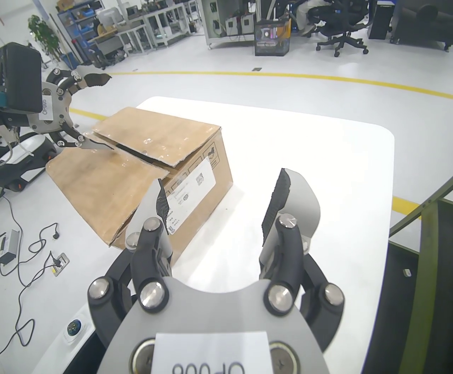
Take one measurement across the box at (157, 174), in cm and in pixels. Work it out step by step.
Real size ≈ 23.9 cm
Opposite edges: (92, 228), (217, 126)
Size in the image = √((217 - 92)² + (228 - 126)²) = 161 px
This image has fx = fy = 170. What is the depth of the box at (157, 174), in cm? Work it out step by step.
Depth = focal length × real size / size in the image = 170 × 23.9 / 161 = 25.2 cm
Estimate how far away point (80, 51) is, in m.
3.975
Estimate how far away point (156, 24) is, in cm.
380.8
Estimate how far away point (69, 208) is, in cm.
132.8
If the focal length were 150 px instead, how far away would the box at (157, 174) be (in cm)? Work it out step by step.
Depth = focal length × real size / size in the image = 150 × 23.9 / 161 = 22.3 cm
